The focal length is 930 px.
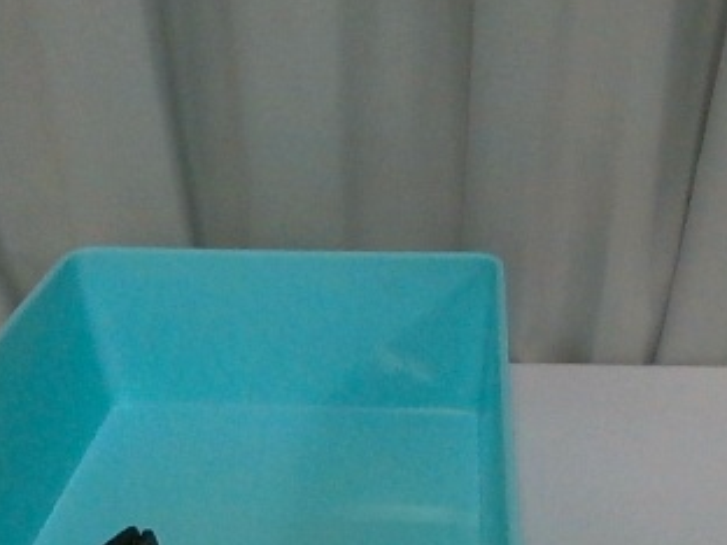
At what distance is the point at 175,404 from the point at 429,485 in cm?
16.7

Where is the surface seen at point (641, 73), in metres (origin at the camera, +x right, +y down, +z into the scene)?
(0.148, -0.106, 0.492)

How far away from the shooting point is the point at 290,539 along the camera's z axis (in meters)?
0.458

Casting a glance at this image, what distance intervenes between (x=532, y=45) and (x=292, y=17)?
12.5 cm

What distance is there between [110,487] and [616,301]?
0.316 meters

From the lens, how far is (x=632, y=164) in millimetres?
521

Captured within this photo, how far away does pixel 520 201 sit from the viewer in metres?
0.540

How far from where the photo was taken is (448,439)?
1.738 ft

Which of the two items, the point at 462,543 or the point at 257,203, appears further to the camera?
the point at 257,203

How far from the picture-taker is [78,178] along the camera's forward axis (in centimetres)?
54.3

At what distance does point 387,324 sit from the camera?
525 millimetres

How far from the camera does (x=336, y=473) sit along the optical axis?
0.504m

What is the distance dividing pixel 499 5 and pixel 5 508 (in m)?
0.344

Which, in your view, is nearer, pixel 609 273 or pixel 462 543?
pixel 462 543

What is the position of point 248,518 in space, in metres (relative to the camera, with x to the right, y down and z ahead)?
(-0.059, 0.126, 0.473)

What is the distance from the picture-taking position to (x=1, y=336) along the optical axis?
45.0 cm

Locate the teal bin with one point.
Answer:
(278,338)
